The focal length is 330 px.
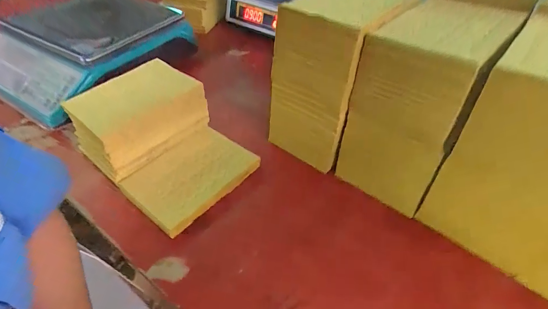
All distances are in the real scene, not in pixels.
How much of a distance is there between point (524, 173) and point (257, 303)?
296mm

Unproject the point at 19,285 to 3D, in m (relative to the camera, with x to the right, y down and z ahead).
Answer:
(-0.188, 0.096, 0.241)

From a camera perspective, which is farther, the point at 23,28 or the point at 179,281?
the point at 23,28

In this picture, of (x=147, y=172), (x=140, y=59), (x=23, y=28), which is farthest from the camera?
(x=23, y=28)

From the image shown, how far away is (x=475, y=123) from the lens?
1.052 ft

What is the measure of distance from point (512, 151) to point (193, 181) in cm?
37.0

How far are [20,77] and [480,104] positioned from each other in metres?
0.693

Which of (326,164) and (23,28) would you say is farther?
(23,28)

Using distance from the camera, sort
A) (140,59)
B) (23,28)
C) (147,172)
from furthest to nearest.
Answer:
1. (23,28)
2. (140,59)
3. (147,172)

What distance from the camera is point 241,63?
0.698 meters

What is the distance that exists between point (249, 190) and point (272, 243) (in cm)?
9.7

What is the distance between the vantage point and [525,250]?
1.147 feet

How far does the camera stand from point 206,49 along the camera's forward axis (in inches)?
31.13

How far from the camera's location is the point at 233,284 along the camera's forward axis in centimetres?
36.1

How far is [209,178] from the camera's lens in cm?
45.4

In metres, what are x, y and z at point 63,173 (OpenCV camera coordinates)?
(-0.215, 0.020, 0.335)

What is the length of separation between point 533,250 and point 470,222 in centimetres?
6.1

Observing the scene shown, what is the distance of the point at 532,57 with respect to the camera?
0.305m

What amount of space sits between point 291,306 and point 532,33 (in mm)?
378

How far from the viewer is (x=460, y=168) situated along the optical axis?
0.356 metres

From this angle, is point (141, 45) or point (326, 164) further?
point (141, 45)

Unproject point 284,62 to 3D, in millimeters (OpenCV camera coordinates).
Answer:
(16, -131, 466)

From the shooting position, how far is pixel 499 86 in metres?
0.286
